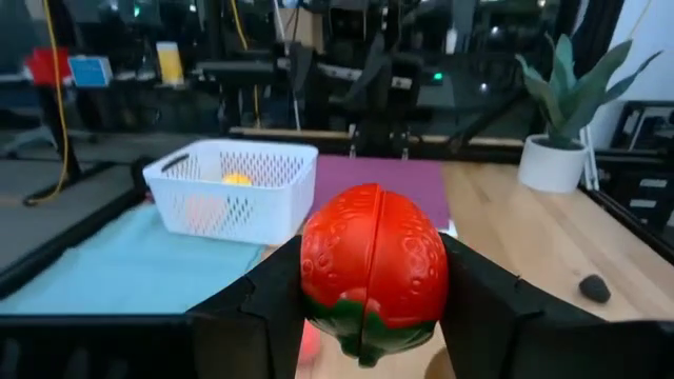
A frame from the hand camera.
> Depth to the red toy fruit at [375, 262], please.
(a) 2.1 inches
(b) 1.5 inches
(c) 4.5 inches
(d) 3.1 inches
(d)
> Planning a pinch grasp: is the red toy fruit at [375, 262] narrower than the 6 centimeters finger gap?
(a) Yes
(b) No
(a)
